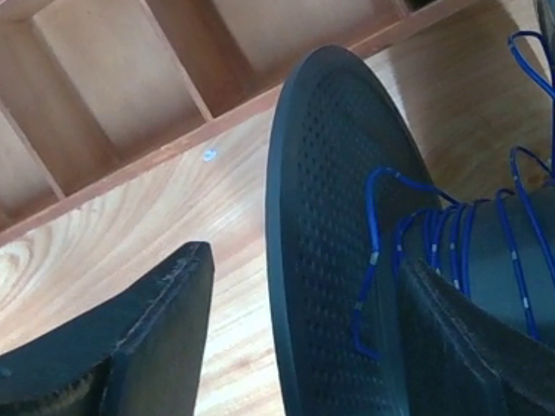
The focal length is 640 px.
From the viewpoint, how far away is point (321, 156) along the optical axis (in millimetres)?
160

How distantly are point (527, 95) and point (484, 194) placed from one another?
0.047 meters

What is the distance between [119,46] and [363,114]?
0.152m

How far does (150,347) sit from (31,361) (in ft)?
0.056

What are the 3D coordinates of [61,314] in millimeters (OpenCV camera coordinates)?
(-128, 63, 387)

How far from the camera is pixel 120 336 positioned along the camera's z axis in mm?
90

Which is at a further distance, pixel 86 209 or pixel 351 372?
pixel 86 209

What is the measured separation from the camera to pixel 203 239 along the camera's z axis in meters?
0.334

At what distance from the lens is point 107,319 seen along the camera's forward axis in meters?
0.098

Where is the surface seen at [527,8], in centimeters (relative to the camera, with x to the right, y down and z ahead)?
(9.9, -7.9, 24.3)

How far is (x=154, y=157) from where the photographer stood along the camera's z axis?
265mm

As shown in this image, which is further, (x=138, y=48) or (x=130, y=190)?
(x=130, y=190)

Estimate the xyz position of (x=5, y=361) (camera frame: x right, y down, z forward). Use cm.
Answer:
(-3.4, 1.9, 8.1)

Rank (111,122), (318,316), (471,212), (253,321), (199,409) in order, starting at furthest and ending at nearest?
(199,409), (253,321), (111,122), (471,212), (318,316)

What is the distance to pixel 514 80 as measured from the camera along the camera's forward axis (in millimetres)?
256

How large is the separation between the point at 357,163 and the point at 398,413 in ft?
0.224

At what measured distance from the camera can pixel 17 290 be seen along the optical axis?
38.9 cm

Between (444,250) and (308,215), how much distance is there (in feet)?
0.182

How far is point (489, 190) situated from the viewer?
0.278 meters

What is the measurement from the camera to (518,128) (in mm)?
263

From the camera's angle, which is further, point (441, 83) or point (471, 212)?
point (441, 83)

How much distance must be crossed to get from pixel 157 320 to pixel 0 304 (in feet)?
1.115

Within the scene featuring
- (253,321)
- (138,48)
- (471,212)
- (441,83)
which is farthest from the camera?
(253,321)
